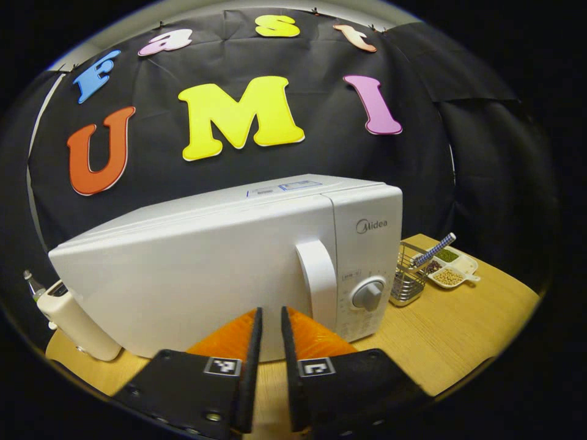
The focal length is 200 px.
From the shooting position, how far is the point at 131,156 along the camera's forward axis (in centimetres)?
37.2

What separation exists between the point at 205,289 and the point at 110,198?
51.3 centimetres

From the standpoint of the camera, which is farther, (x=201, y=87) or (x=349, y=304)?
(x=201, y=87)

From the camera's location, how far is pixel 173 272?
0.410ft

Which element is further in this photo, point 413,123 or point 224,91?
point 413,123

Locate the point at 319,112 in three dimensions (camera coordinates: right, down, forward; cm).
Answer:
(8.5, -36.6, 50.5)

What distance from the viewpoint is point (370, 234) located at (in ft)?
0.49

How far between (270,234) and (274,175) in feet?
1.33

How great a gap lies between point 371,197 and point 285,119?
0.47 m

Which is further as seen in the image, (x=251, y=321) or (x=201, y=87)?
(x=201, y=87)

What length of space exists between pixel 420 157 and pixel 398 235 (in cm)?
63.1

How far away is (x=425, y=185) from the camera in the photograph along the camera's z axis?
60.4 cm

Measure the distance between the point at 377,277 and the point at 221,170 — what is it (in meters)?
0.45

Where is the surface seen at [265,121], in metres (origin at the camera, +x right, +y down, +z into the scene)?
(-0.071, -0.311, 0.474)

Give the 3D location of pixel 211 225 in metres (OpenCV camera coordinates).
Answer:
(-0.054, 0.004, 0.122)

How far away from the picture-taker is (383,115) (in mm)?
534

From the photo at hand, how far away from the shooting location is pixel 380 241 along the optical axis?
0.504ft

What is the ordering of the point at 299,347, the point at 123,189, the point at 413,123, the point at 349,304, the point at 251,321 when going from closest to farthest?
the point at 299,347 < the point at 251,321 < the point at 349,304 < the point at 123,189 < the point at 413,123

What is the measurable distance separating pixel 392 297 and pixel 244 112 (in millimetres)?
597

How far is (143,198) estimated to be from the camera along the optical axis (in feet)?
1.33

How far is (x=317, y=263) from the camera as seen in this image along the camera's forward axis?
12.5 centimetres

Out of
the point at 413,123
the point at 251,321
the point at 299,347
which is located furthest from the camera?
the point at 413,123

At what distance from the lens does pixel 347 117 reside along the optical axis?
1.697 ft
